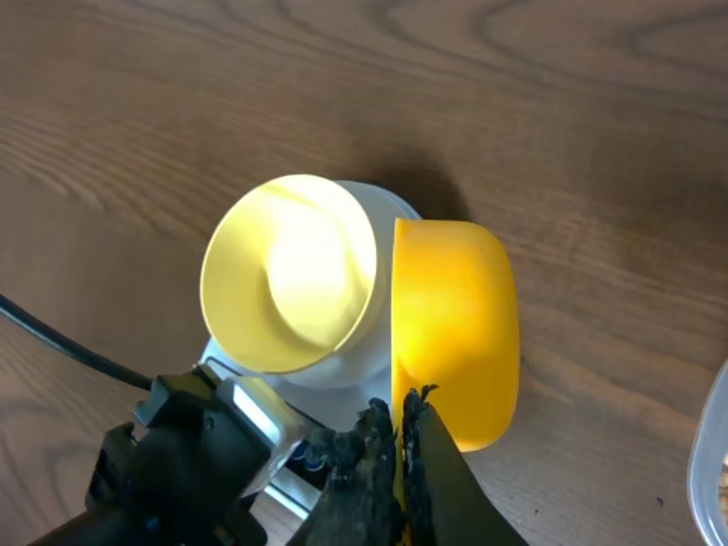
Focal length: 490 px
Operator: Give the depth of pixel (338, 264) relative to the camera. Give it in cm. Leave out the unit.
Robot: 32.2
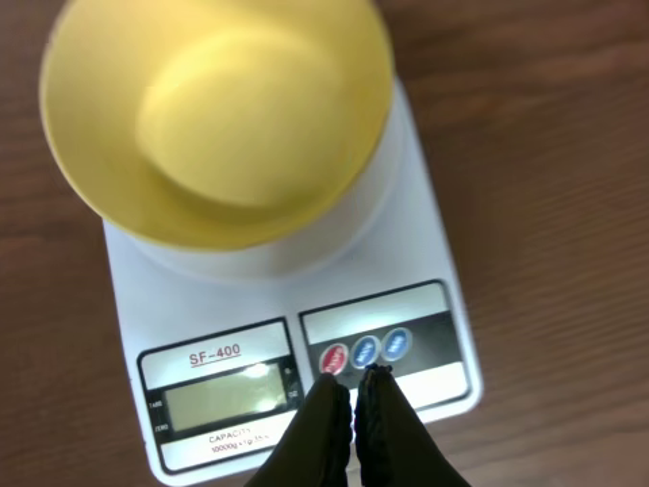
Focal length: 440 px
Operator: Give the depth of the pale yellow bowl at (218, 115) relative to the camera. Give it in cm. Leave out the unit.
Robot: 19.4
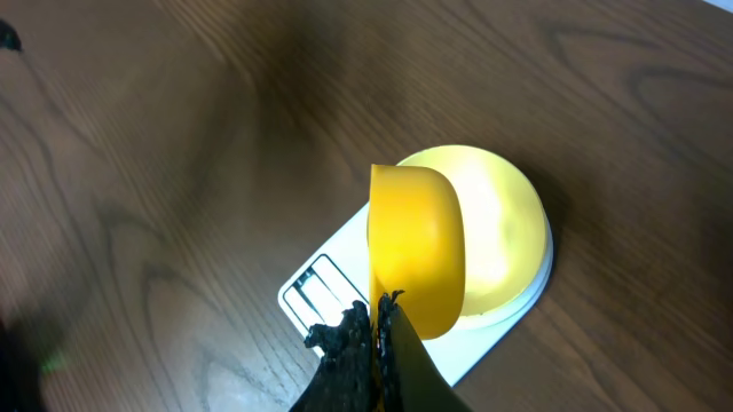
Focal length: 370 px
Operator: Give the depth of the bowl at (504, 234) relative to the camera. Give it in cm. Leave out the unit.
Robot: 27.4
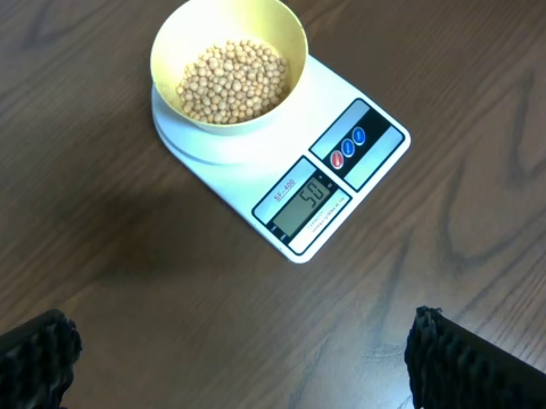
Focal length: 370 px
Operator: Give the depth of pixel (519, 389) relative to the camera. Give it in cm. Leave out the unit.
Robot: 6.7
